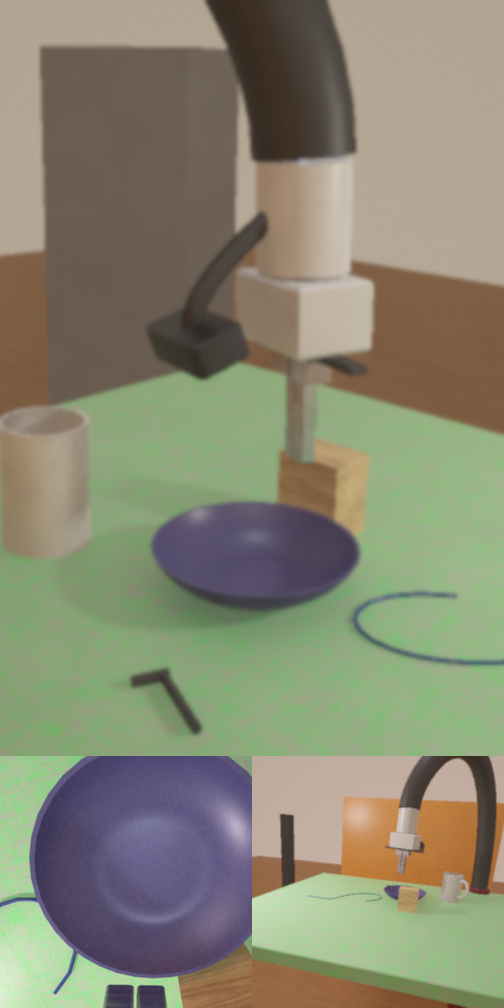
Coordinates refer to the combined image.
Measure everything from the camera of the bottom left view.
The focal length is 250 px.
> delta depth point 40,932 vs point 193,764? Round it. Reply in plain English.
The offset in depth of point 40,932 relative to point 193,764 is 7 cm.
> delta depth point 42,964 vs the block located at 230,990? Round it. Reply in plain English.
The offset in depth of point 42,964 relative to the block located at 230,990 is 6 cm.
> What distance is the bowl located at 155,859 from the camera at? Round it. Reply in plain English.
The bowl located at 155,859 lies at roughly 17 cm from the camera.
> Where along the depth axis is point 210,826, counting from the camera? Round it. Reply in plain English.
In this image, the depth of point 210,826 is roughly 16 cm.
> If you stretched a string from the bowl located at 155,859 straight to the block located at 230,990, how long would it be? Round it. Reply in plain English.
Measured in 3D, the distance from the bowl located at 155,859 to the block located at 230,990 is 10 cm.
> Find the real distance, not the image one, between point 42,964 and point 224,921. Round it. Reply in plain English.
The vector from point 42,964 to point 224,921 has a length of 15 cm.
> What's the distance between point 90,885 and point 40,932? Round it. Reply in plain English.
The distance separating point 90,885 and point 40,932 is roughly 6 cm.
